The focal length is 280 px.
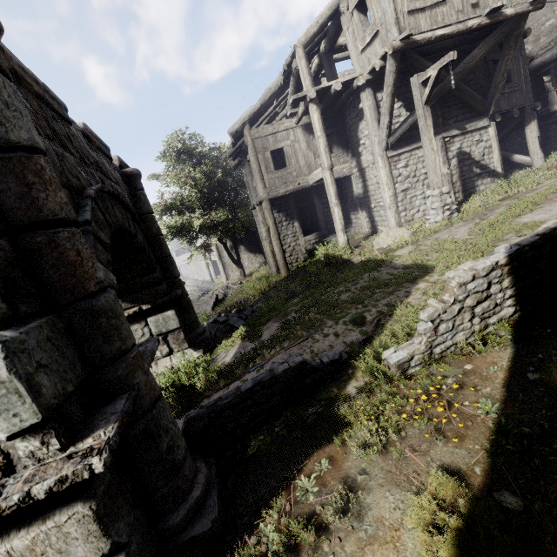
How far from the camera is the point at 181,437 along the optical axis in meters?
3.09

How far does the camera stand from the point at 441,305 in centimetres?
359

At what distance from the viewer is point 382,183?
11.5 meters

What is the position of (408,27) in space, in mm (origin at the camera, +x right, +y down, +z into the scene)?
(4059, -7832, 8688)

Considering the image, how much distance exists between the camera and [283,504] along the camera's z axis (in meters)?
2.90

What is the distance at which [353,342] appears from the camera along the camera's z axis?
181 inches

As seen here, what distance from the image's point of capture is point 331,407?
13.0ft

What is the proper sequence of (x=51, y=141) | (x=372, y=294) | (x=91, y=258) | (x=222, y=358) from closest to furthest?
(x=91, y=258)
(x=51, y=141)
(x=372, y=294)
(x=222, y=358)

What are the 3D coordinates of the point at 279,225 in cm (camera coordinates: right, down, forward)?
(8, -303, 1603)

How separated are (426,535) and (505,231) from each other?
244 inches

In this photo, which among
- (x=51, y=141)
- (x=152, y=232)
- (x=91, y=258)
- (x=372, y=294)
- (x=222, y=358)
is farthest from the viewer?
(x=152, y=232)

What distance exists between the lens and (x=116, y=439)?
1983mm

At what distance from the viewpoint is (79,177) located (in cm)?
404

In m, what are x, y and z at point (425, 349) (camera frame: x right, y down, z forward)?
(1.97, 0.95, 3.73)

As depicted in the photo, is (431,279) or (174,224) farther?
(174,224)

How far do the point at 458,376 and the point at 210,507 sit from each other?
3.23m

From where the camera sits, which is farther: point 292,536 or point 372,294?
point 372,294

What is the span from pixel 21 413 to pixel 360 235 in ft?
45.9

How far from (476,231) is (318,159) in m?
8.62

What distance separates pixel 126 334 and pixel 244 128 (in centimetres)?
1261

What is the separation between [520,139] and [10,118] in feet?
76.1

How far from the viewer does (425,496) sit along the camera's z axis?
231 centimetres

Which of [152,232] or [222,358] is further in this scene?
[152,232]
